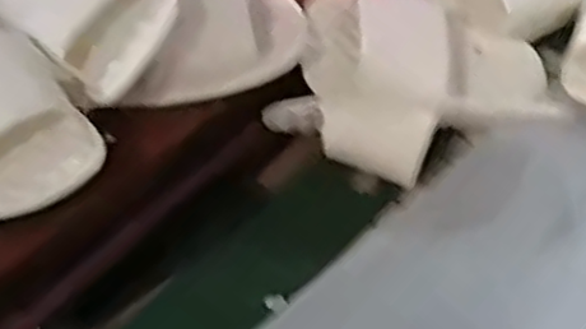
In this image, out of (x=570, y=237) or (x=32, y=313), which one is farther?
(x=570, y=237)

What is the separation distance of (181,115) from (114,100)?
0.158 ft

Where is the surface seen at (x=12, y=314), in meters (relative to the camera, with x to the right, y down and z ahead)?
(-0.167, 0.090, 0.523)

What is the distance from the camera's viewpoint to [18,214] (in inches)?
21.15

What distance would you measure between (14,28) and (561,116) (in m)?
0.443

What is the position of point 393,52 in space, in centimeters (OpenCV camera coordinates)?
(7.8, -8.6, 65.1)

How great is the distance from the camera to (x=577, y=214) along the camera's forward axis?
0.636m

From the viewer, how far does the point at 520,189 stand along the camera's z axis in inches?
25.97

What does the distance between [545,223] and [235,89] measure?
0.257 metres

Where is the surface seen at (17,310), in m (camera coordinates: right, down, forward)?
(-0.164, 0.088, 0.523)

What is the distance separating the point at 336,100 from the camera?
2.072 ft

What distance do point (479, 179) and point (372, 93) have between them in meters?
0.113

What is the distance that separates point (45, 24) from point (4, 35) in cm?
2.8

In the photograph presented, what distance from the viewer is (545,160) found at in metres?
0.679

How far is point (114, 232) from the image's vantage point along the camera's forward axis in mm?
568

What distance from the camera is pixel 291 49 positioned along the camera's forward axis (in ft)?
2.066

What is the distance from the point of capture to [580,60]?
74.3 cm

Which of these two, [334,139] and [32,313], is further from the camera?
[334,139]

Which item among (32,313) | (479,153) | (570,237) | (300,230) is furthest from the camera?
(300,230)

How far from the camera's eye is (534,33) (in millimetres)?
764

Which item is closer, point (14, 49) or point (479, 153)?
point (14, 49)

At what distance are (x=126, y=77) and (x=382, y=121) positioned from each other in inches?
7.30

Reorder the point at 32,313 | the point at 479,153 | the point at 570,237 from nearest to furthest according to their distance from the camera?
the point at 32,313, the point at 570,237, the point at 479,153
